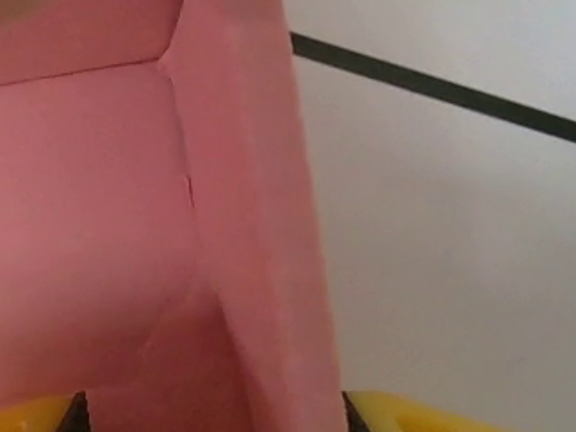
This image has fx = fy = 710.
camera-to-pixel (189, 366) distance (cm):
9.8
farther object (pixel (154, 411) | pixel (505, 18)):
pixel (505, 18)
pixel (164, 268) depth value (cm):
9.8
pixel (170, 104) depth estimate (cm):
10.0
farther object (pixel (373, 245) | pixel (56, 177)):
pixel (373, 245)
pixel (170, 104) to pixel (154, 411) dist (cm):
4.3
